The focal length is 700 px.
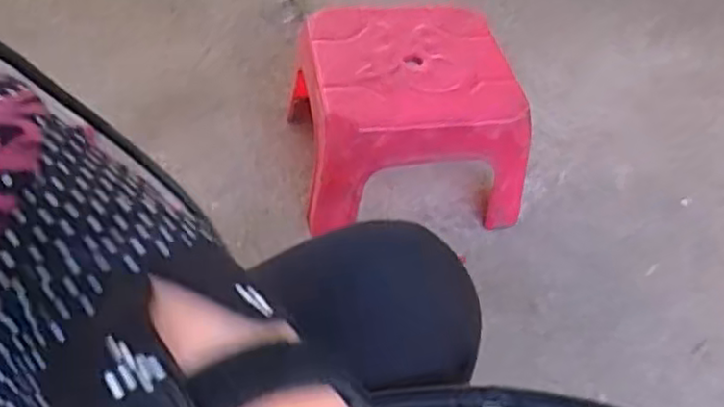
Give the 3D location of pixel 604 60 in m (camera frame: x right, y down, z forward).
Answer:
(0.471, -0.279, 1.336)

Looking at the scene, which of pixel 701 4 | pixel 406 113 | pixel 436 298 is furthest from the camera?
pixel 701 4

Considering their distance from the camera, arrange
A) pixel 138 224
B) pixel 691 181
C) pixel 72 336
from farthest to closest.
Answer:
pixel 691 181 > pixel 138 224 > pixel 72 336

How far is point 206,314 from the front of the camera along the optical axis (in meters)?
0.200

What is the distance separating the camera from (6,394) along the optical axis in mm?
227

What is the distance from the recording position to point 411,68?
3.048 feet

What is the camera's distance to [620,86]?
1.253m

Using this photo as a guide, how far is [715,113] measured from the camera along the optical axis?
1211 millimetres

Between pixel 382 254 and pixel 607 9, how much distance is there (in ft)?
4.214

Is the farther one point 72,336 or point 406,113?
point 406,113

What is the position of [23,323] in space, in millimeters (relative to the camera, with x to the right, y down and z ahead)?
(-101, 36, 211)

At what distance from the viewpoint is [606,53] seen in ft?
4.451

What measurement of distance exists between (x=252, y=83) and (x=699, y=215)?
0.723 meters

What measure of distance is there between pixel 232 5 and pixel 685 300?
1013 millimetres

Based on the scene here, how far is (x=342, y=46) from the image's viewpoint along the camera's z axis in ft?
3.153

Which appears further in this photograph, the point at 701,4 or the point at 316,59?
the point at 701,4

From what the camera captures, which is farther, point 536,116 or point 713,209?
point 536,116

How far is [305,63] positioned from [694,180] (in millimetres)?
635

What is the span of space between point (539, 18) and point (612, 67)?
209mm

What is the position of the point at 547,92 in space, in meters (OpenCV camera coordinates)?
(0.326, -0.194, 1.210)

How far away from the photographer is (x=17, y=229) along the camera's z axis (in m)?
0.212

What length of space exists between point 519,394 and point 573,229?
0.725 meters

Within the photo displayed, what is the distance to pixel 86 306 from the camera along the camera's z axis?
0.661ft
